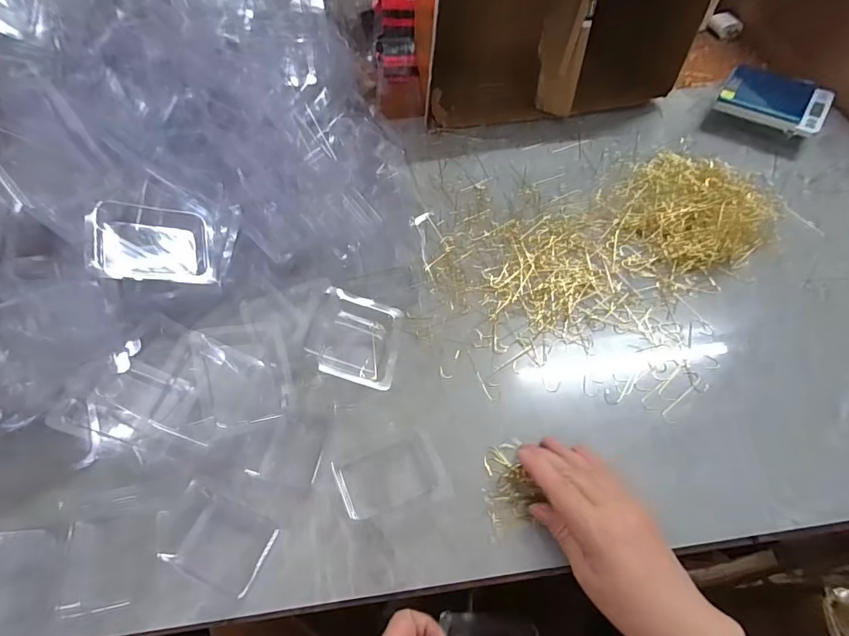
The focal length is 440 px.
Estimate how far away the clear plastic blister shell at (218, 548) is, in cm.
34.3
